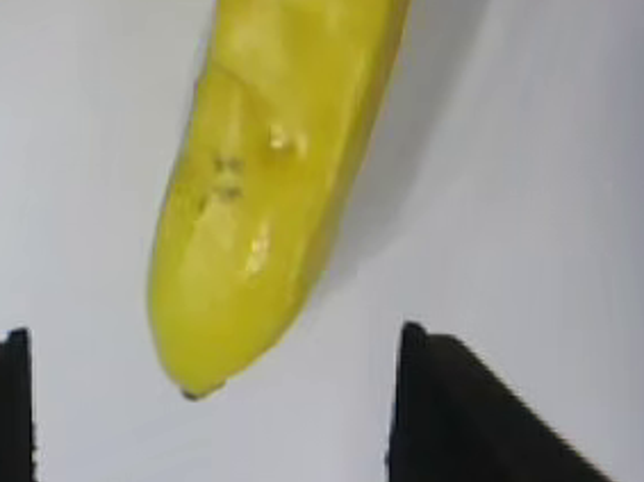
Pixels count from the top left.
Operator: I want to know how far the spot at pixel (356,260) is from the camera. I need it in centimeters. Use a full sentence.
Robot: Along the camera's viewing axis, the spot at pixel (356,260) is 24cm out.
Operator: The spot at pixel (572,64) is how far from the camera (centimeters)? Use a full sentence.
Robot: The depth of the spot at pixel (572,64) is 22cm.
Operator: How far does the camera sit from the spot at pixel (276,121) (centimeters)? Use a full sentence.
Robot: The estimated depth of the spot at pixel (276,121) from the camera is 19cm.
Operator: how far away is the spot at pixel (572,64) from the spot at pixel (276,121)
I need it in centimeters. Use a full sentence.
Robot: The direct distance between the spot at pixel (276,121) and the spot at pixel (572,64) works out to 7cm.
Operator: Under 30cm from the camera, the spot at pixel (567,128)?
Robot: yes
